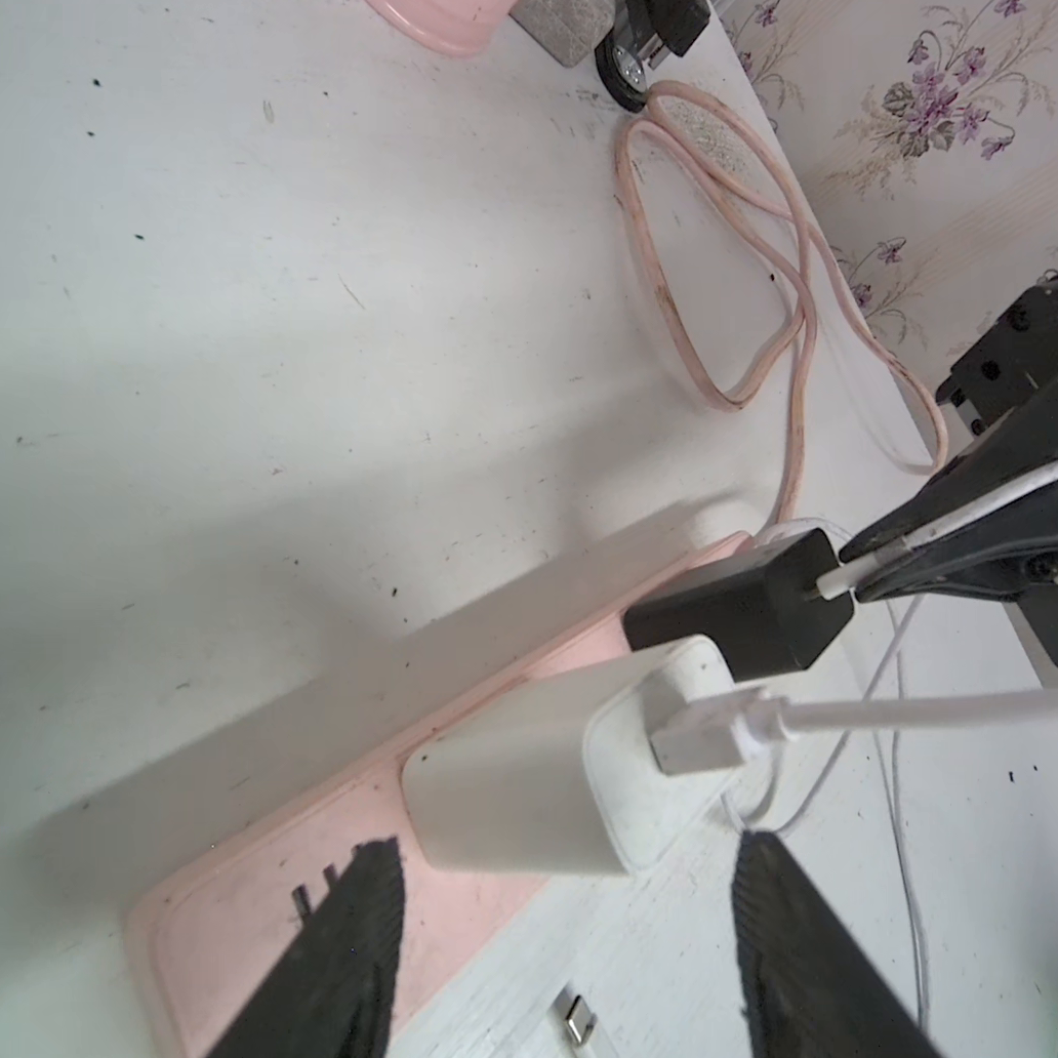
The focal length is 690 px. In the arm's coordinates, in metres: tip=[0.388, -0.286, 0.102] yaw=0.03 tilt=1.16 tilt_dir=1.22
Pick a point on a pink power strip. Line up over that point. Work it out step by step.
Pink power strip: pixel (208, 930)
Going straight down, the gripper lands at: (310, 892)
Gap right in the image ≈ -0.028 m
Gap up in the image ≈ -0.007 m
Image right, in the arm's axes = (cos(yaw), sin(yaw)) = (cos(0.03), sin(0.03)) = (1.000, 0.030)
Image up, in the arm's axes = (-sin(yaw), cos(yaw)) = (-0.030, 1.000)
Move = gap right × image right + gap up × image up = -0.028 × (1.000, 0.030) + (-0.007) × (-0.030, 1.000) = (-0.028, -0.008) m
Goal = tip + move = (0.388, -0.286) + (-0.028, -0.008) = (0.360, -0.294) m
Distance to move = √((-0.028)² + (-0.008)²) = 0.029 m
Already lined up (within 0.02 m)? 0.029 ≥ 0.02, so no
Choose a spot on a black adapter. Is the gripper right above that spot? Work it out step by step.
Black adapter: pixel (747, 601)
Going straight down, the gripper lands at: (310, 892)
Gap right in the image ≈ 0.075 m
Gap up in the image ≈ 0.062 m
Image right, in the arm's axes = (cos(yaw), sin(yaw)) = (cos(0.03), sin(0.03)) = (1.000, 0.030)
Image up, in the arm's axes = (-sin(yaw), cos(yaw)) = (-0.030, 1.000)
Move = gap right × image right + gap up × image up = 0.075 × (1.000, 0.030) + 0.062 × (-0.030, 1.000) = (0.073, 0.064) m
Goal = tip + move = (0.388, -0.286) + (0.073, 0.064) = (0.461, -0.222) m
Distance to move = √(0.073² + 0.064²) = 0.097 m
Lined up (within 0.02 m)? 0.097 ≥ 0.02, so no
